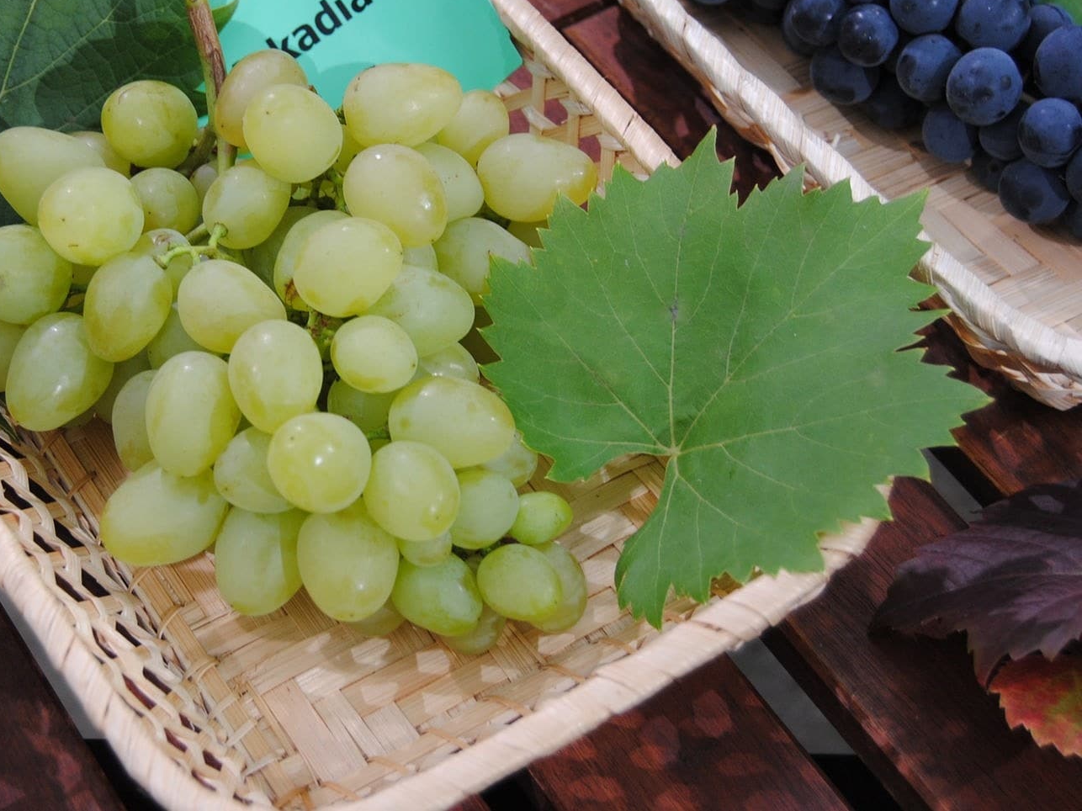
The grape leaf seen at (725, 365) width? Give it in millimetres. ~96 millimetres
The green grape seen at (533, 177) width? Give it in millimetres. ~19 millimetres
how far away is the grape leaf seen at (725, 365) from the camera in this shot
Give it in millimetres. ~383 millimetres
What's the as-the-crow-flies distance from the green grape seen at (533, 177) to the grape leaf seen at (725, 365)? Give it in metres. ~0.058 metres
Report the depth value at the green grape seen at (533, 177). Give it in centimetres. ~40.4 centimetres
